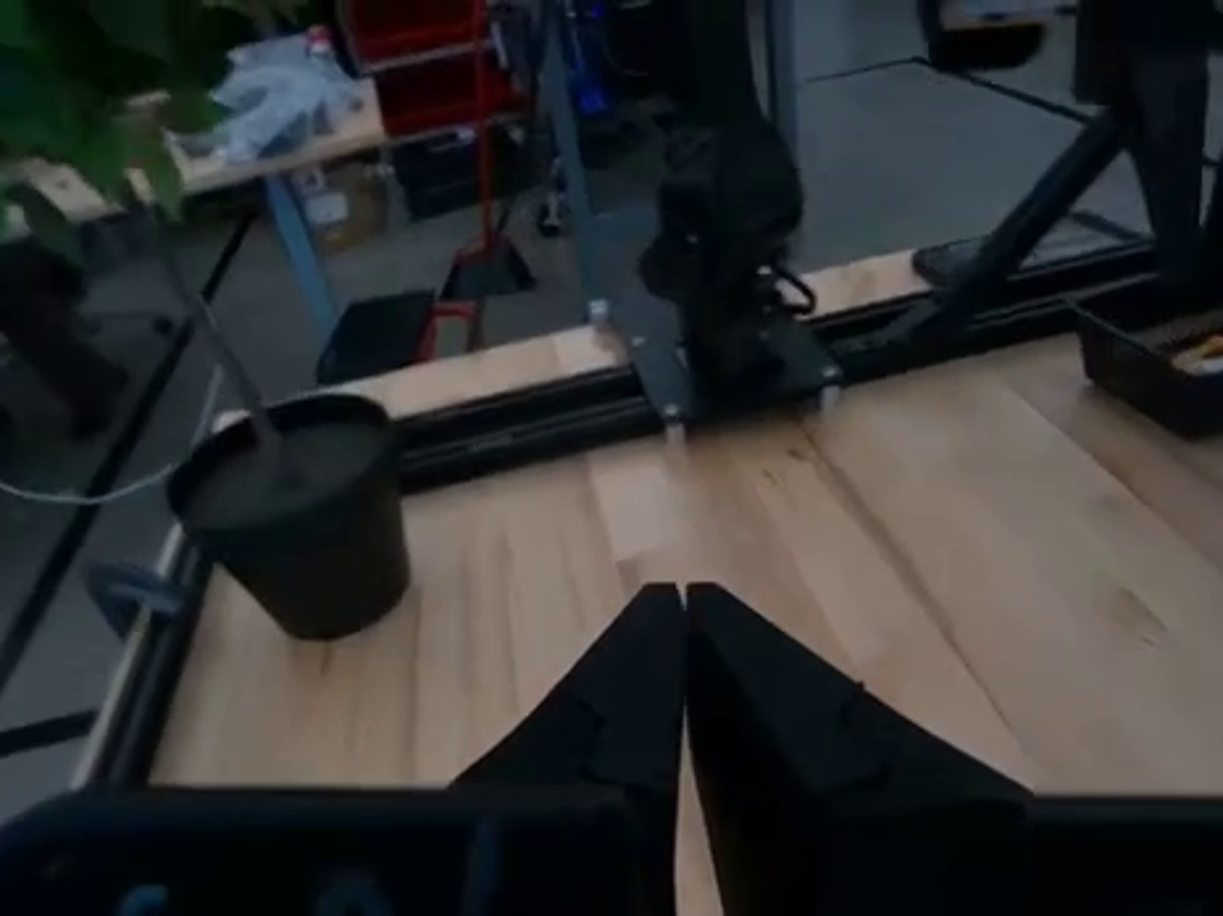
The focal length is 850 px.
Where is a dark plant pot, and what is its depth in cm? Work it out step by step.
Pixel: (306, 538)
Edges: (220, 565), (399, 475)
Size in the image = √((399 - 220)² + (565 - 475)²) = 200 px
Real size ≈ 9.9 cm
Distance = focal length × real size / size in the image = 850 × 9.9 / 200 = 42.1 cm
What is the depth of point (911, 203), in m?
2.931
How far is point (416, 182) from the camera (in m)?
3.516
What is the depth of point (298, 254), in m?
2.166
